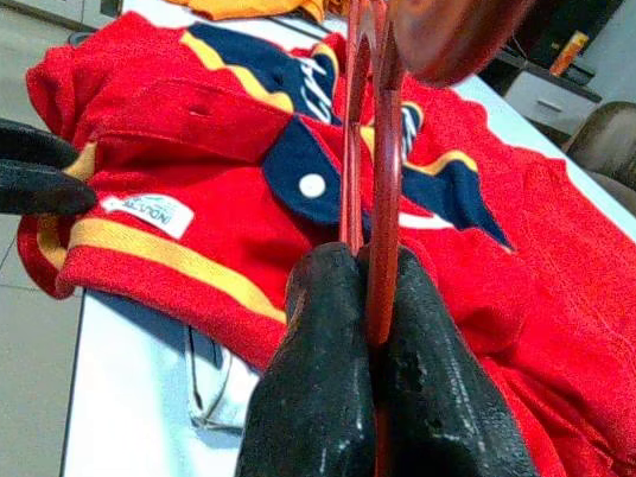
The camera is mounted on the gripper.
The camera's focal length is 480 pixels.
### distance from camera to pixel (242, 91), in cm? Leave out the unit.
35.7

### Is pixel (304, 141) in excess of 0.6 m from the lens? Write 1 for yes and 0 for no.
0

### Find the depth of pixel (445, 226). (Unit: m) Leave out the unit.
0.260

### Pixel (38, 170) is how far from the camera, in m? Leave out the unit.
0.242

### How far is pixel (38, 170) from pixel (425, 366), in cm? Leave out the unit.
24.2

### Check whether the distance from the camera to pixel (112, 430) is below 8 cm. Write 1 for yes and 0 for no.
0

